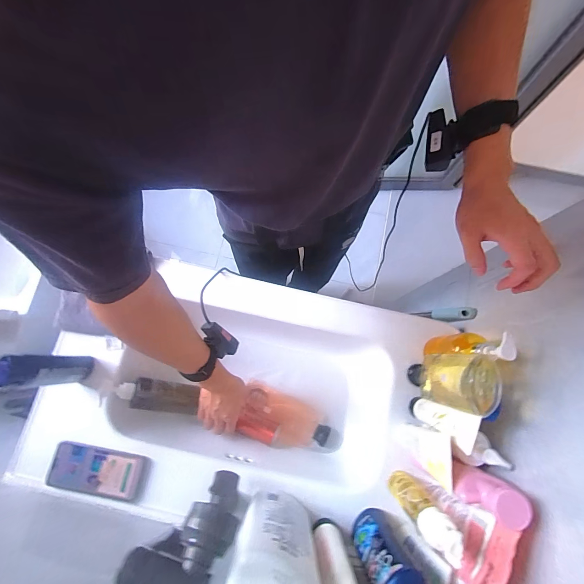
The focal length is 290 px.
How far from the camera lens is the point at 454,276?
0.695 meters

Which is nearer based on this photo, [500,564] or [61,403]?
[500,564]

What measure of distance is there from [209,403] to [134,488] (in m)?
0.194

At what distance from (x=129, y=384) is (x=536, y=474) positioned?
2.229 ft

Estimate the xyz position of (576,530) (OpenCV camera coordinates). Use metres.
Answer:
(0.316, 0.265, 0.309)

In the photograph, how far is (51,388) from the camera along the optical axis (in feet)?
1.919

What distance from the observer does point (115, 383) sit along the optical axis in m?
0.562

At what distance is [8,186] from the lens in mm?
186

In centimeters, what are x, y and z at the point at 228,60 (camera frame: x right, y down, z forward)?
(-5.4, -19.7, 25.5)

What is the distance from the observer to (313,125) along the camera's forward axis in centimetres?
28.2

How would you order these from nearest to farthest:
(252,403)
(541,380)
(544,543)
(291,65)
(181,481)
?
(291,65) < (544,543) < (541,380) < (181,481) < (252,403)

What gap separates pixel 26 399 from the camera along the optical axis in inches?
35.86

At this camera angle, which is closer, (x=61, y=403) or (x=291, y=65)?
(x=291, y=65)

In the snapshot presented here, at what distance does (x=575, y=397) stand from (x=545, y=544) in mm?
181

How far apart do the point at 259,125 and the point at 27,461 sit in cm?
69.4

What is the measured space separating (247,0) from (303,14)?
46 mm

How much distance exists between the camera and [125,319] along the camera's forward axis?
1.123ft

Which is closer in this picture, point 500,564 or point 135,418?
point 500,564

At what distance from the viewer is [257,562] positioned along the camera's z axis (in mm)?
339

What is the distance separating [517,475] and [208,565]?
0.419 metres

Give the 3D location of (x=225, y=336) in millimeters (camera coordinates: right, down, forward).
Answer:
(-115, 80, 506)

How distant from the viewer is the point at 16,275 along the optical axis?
1.233 m

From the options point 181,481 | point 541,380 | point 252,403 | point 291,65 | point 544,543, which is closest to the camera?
point 291,65
